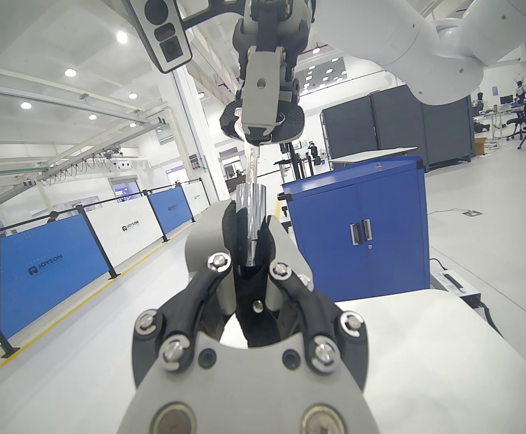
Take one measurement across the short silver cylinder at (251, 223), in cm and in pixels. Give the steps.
True size: about 4.9 cm
Opposite edges: (251, 183), (251, 266)
Apparent size = 266 - 183 = 83 px
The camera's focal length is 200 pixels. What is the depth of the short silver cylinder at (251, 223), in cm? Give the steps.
Distance from the camera = focal length * true size / apparent size = 200 * 4.9 / 83 = 11.8 cm
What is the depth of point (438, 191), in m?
2.629
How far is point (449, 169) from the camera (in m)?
3.440
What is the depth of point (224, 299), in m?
0.091
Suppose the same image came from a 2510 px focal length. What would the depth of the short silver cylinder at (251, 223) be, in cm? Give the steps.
Distance from the camera = focal length * true size / apparent size = 2510 * 4.9 / 83 = 148.2 cm
